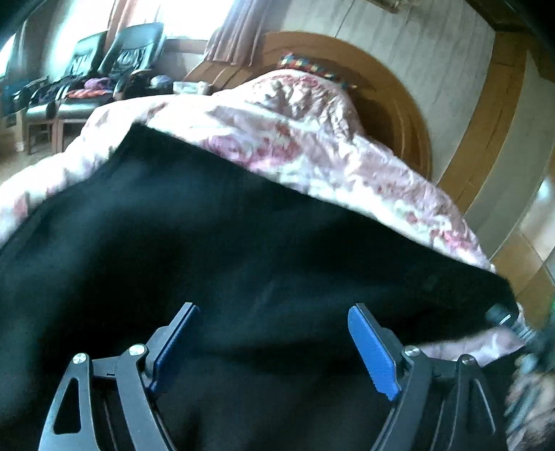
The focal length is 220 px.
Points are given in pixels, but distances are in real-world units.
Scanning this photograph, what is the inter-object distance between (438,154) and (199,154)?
2335 mm

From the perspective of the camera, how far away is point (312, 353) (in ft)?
0.484

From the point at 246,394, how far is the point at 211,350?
0.130ft

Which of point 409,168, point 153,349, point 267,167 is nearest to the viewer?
point 153,349

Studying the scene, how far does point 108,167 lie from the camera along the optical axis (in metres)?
0.172

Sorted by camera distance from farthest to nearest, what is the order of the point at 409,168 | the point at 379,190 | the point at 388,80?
the point at 388,80 → the point at 409,168 → the point at 379,190

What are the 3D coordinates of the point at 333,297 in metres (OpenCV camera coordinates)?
(0.051, 0.065, 0.189)

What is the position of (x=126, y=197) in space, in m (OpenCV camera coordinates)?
(-0.127, -0.026, 0.155)

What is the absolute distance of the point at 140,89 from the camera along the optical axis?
1148 mm

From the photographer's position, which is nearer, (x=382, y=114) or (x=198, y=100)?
(x=198, y=100)

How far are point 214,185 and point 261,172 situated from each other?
0.163 m

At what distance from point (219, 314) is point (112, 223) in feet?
0.354

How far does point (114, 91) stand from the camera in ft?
3.005

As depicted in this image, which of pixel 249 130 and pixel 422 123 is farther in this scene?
pixel 422 123

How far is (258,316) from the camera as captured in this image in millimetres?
157

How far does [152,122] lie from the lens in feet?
1.155

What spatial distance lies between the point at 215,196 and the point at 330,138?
493 mm

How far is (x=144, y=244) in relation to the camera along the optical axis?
14.3 cm

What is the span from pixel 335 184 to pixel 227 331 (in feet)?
1.391

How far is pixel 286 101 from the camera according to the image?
1043 millimetres

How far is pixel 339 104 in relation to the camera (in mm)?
1165

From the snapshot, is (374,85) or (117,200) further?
(374,85)

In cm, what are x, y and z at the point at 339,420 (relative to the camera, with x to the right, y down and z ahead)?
(4.4, 13.4, 10.5)
